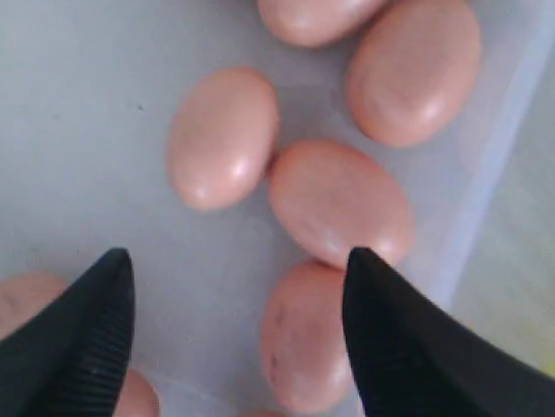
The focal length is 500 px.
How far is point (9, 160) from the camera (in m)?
0.240
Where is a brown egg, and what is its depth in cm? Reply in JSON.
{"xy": [412, 72], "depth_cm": 17.3}
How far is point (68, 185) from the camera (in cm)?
23.7
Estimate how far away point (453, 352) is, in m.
0.077
